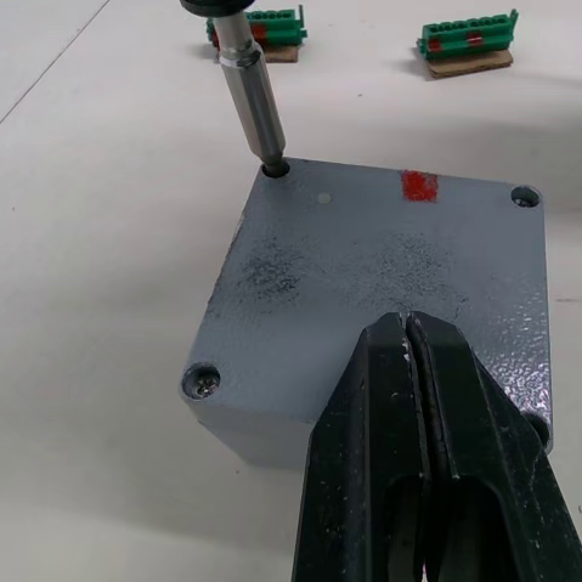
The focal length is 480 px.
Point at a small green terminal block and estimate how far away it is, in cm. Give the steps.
Location: (492, 33)
Edges: (418, 45), (515, 28)
Span in the image = sqrt((515 - 418)**2 + (45 - 28)**2) = 98 px
True span ~ 4.7 cm
Distance from the camera = focal length * true span / span in the image = 480 * 4.7 / 98 = 23.0 cm
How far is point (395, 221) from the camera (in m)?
0.115
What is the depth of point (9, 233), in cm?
18.1
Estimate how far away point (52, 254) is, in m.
0.176
